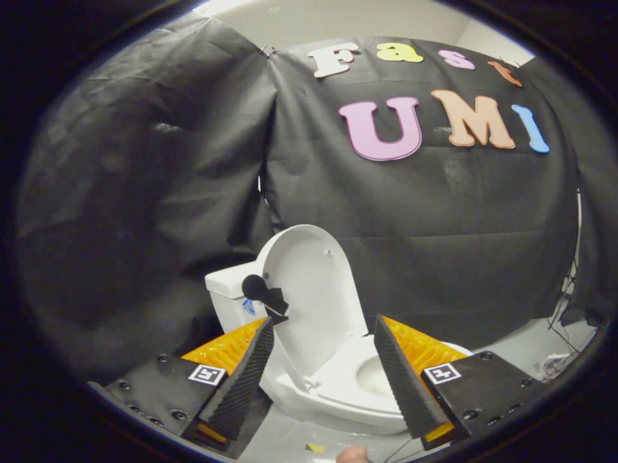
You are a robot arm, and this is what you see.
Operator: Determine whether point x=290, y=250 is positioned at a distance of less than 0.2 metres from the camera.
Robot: No.
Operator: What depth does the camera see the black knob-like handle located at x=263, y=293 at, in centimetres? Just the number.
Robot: 31.2
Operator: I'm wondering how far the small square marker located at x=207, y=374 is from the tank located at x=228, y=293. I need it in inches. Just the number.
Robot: 11.6
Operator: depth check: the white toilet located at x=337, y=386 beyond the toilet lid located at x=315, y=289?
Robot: No.
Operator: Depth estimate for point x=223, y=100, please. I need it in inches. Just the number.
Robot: 23.7
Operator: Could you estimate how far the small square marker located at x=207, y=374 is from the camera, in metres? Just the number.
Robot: 0.063
